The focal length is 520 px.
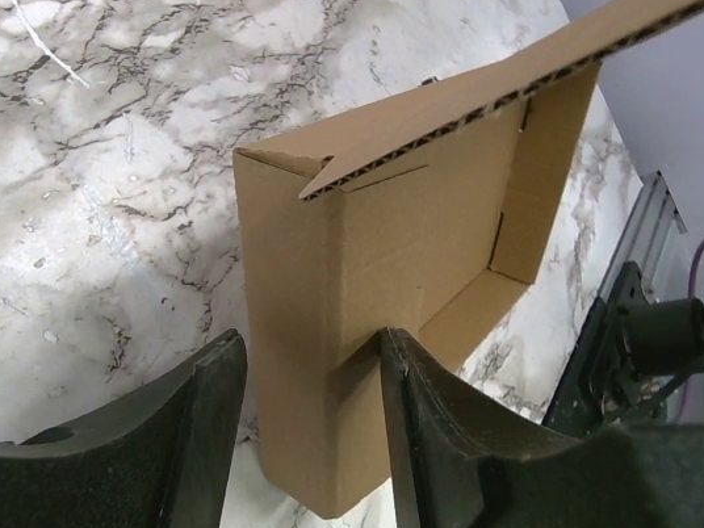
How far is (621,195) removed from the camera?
0.57m

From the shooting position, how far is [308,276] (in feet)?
0.42

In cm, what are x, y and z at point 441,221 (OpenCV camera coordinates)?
(4.0, -1.9, 23.2)

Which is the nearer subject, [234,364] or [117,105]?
[234,364]

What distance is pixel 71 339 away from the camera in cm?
16.1

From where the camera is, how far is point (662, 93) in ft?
2.02

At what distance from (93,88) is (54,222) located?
0.180ft

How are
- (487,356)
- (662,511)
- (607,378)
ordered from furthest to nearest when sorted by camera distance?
(607,378), (487,356), (662,511)

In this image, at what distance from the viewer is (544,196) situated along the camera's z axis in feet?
0.94

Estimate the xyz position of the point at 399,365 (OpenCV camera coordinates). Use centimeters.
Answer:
(1.1, 2.3, 11.5)

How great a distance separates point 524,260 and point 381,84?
13.5cm

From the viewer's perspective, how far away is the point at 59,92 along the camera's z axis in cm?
17.7

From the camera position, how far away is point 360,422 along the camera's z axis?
0.16 meters

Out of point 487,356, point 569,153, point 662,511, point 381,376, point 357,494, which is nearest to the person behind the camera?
point 662,511

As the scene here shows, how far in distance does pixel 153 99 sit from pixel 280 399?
0.423 feet

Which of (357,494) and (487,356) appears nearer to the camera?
(357,494)

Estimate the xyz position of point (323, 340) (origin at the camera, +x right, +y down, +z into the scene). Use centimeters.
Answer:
(-0.8, 2.0, 13.6)

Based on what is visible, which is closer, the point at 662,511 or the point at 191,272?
the point at 662,511

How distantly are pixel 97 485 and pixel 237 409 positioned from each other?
78 mm

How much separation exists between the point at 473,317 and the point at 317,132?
6.82 inches

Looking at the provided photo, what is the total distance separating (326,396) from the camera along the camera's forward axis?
14.6 cm

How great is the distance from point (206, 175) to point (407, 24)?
209 millimetres

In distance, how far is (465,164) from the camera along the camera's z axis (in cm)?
23.1
